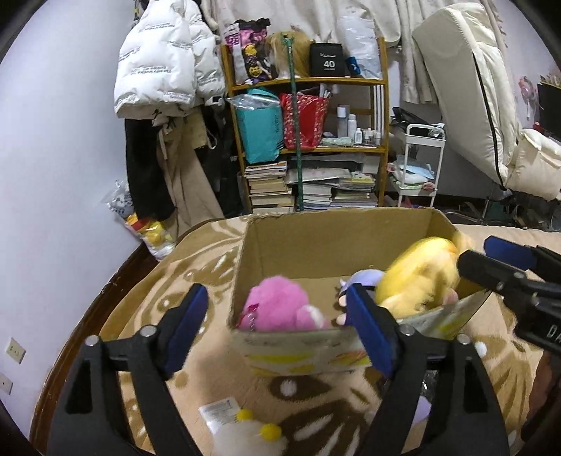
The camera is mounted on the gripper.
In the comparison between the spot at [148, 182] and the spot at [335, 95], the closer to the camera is the spot at [148, 182].
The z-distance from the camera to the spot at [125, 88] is 41.3 cm.
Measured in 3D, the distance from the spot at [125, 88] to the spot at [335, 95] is 99.7 cm.
